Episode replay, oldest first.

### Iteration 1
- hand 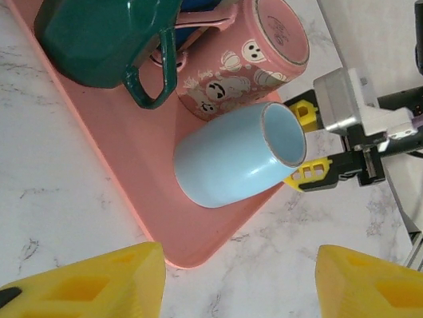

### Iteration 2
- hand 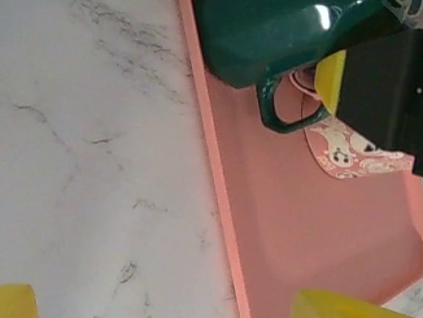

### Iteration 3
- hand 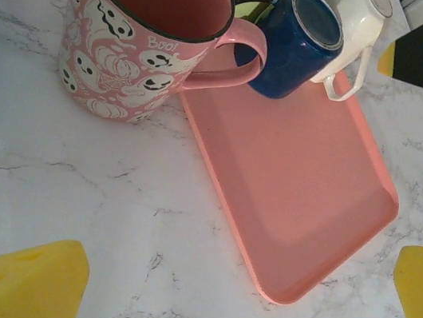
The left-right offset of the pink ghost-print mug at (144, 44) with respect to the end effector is 5.2 cm left.
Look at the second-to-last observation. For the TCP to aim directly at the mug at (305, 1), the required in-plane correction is 7.2 cm right and 1.1 cm up.
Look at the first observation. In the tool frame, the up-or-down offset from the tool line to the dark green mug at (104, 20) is 5.4 cm up.
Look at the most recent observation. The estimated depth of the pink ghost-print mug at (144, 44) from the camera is 16.2 cm.
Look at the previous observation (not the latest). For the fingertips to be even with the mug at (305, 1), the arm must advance 20.6 cm.
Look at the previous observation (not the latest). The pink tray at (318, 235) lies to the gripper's right.
